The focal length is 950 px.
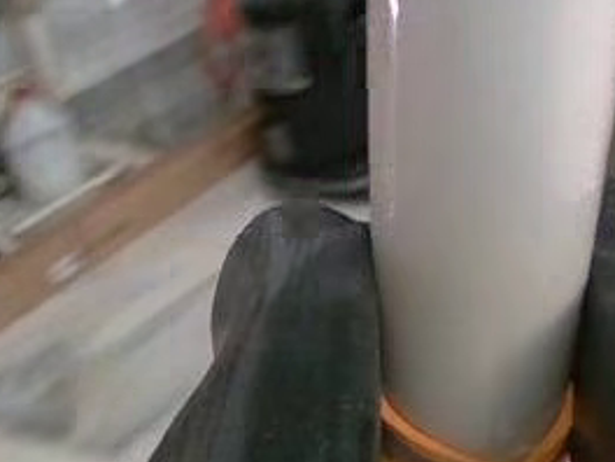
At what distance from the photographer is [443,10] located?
0.225ft

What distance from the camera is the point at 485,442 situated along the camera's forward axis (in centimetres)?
8.5

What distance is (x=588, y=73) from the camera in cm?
7.1

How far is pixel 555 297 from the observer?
8.0 centimetres

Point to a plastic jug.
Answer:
[36,143]

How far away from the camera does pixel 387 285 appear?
0.083 meters

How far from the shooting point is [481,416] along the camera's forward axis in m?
0.084

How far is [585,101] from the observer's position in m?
0.072

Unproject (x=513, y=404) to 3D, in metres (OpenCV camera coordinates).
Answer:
(0.018, 0.016, 0.084)

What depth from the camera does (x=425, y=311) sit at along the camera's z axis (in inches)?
3.18

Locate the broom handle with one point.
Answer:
(464, 110)
